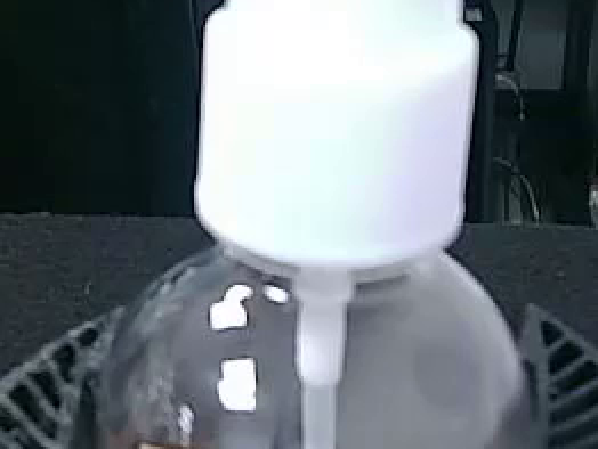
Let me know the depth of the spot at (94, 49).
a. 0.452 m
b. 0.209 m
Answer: a.
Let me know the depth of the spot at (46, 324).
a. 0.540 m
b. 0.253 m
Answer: b.
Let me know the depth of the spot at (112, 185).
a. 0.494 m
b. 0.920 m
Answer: a.
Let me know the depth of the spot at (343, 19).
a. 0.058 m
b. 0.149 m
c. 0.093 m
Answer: c.
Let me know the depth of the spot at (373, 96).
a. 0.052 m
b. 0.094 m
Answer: b.
